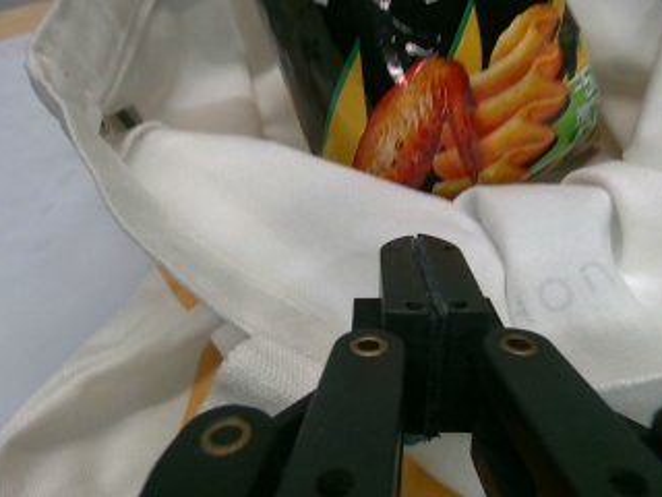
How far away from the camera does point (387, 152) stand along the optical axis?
158 millimetres

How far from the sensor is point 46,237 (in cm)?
23.9

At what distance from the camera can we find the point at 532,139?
0.545ft

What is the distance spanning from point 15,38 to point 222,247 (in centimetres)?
35.0

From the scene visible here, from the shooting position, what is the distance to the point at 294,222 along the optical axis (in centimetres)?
13.1

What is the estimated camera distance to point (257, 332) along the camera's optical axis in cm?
11.1

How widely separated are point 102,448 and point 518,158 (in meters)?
0.185

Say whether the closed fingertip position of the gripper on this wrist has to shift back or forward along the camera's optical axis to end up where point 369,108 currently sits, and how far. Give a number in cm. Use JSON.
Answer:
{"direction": "forward", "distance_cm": 4.4}

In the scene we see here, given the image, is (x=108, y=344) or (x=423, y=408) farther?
(x=108, y=344)

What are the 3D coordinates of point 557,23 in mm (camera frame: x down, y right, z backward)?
(-82, 83, -156)

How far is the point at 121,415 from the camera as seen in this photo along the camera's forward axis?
170 mm

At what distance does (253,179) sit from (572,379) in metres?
0.103

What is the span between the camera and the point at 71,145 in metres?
0.279

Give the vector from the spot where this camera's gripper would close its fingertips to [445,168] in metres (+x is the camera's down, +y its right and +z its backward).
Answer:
(-0.036, 0.023, -0.048)

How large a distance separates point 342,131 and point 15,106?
0.257 m

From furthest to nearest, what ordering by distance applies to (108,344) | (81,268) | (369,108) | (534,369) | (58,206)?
(58,206) > (81,268) > (108,344) > (369,108) > (534,369)

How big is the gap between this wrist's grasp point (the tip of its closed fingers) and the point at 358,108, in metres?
0.073

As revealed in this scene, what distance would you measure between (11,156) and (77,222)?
0.078m

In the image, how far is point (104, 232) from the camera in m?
0.237

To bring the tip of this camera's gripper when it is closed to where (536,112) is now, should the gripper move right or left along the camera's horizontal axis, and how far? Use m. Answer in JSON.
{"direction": "right", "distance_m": 0.058}

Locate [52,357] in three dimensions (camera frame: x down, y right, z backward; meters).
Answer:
(0.046, -0.117, -0.199)

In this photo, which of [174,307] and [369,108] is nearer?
[369,108]

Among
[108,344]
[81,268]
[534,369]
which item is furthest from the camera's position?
[81,268]

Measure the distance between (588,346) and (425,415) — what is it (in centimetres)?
4.9

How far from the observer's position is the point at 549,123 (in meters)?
0.166

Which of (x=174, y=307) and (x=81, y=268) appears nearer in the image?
(x=174, y=307)

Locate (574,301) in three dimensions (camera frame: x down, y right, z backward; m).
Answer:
(0.013, 0.061, -0.107)
